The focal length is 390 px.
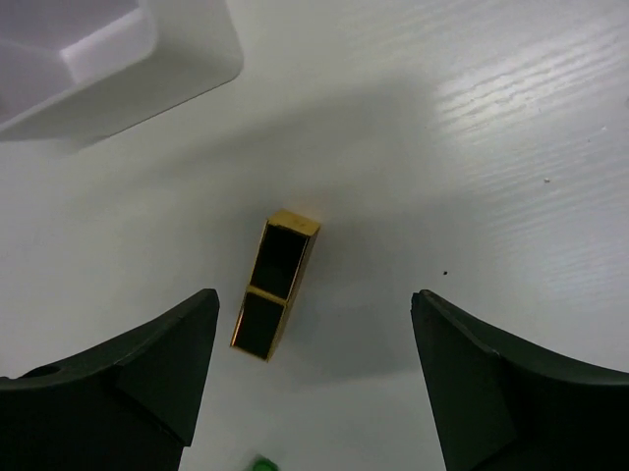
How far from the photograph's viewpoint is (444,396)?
112mm

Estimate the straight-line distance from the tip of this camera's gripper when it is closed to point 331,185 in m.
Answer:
0.064

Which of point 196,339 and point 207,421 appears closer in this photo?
point 196,339

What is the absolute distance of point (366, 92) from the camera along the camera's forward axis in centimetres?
17.5

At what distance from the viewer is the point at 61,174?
21.9 cm

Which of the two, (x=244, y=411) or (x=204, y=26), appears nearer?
(x=204, y=26)

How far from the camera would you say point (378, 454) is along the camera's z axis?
22.7 centimetres

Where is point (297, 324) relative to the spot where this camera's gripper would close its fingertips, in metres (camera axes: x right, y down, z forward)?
(-0.011, 0.025, 0.065)

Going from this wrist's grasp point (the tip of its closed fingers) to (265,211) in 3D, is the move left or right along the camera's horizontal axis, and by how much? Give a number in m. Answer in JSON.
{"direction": "left", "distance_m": 0.026}

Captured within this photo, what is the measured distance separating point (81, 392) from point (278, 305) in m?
0.128

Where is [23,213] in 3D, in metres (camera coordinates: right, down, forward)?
(-0.182, -0.016, 0.232)

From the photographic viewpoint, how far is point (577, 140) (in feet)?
0.536

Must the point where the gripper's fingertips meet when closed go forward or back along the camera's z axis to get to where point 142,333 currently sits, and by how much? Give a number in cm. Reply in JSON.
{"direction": "back", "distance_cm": 5.1}

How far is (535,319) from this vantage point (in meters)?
0.187

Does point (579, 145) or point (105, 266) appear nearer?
point (579, 145)

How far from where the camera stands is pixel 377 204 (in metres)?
0.188

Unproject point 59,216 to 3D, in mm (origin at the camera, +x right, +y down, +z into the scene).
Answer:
(-156, -14, 228)

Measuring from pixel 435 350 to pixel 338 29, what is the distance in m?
0.140

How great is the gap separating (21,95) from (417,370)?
0.751ft

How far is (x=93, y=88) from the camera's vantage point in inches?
5.16

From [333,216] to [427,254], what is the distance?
50 mm

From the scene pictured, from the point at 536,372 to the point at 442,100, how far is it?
13.4cm

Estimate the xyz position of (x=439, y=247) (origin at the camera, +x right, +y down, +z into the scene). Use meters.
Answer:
(0.057, 0.004, 0.187)

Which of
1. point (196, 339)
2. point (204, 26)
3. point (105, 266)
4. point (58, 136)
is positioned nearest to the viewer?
point (196, 339)

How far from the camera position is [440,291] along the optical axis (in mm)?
193

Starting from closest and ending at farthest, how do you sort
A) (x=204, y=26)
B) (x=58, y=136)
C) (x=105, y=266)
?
(x=204, y=26), (x=58, y=136), (x=105, y=266)

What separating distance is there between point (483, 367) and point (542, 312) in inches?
4.84
